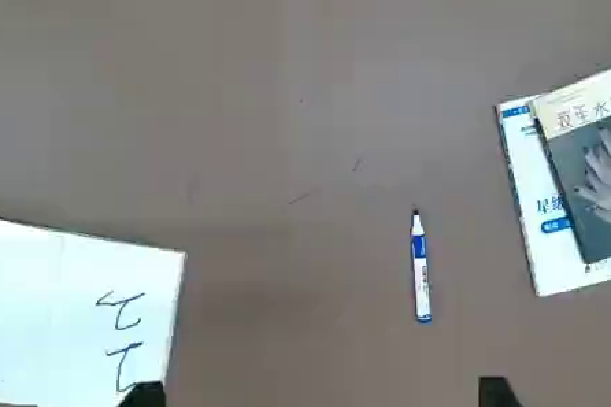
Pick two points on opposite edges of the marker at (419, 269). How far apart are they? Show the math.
Real size ≈ 13.8 cm
Edge pixels: (415, 210), (424, 323)
Size in pixels = √((424 − 415)² + (323 − 210)²) = 113 px
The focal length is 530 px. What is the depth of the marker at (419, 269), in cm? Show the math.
Distance = focal length × real size ÷ size in pixels = 530 × 13.8 ÷ 113 = 64.7 cm
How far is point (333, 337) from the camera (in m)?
0.65
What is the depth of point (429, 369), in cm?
65.3
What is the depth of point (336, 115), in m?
0.63
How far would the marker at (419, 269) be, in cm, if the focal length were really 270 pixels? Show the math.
Distance = focal length × real size ÷ size in pixels = 270 × 13.8 ÷ 113 = 33.0 cm
